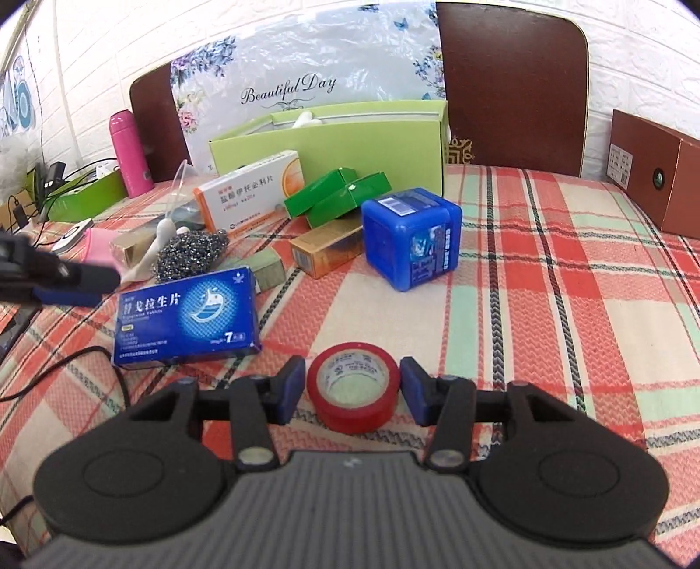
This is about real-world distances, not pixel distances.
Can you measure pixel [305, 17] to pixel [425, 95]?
21.8 cm.

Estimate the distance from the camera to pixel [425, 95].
38.8 cm.

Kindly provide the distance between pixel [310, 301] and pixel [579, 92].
44.5 cm.

